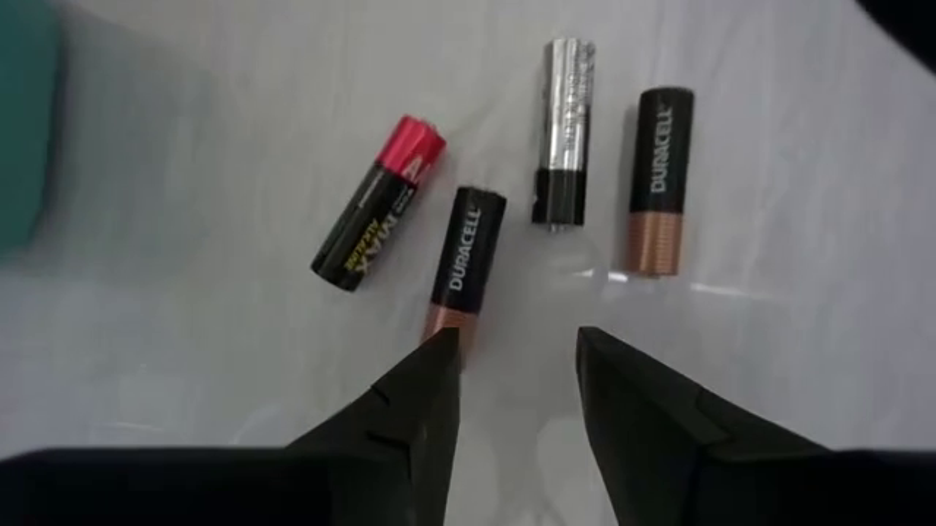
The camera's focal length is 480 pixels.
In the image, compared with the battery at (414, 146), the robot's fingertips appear lower.
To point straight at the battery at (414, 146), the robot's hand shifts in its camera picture up.
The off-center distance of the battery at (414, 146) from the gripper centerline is 25 mm to the left.
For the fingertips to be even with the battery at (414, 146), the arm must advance 31 mm.
